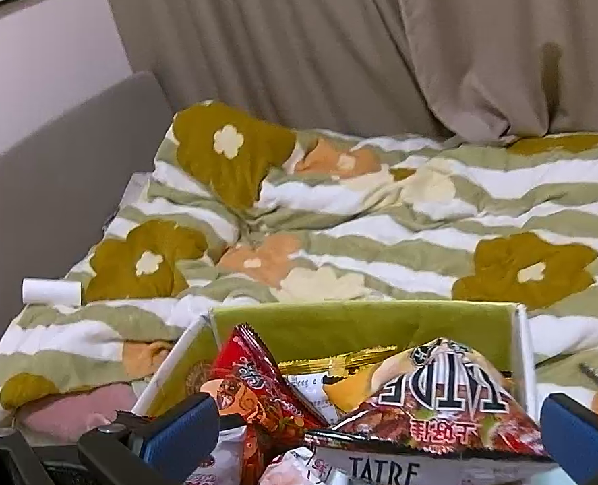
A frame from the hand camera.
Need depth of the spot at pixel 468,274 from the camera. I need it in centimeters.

Somewhere near 81.8 cm.

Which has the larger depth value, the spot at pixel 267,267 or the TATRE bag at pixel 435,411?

The spot at pixel 267,267 is the more distant one.

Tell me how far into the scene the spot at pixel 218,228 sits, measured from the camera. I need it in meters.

The spot at pixel 218,228 sits about 1.140 m away.

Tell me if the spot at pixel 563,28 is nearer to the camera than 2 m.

yes

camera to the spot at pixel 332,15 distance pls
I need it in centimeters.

Roughly 127.8 cm from the viewpoint.

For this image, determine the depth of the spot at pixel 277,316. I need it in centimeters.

Looks like 37.6 cm.

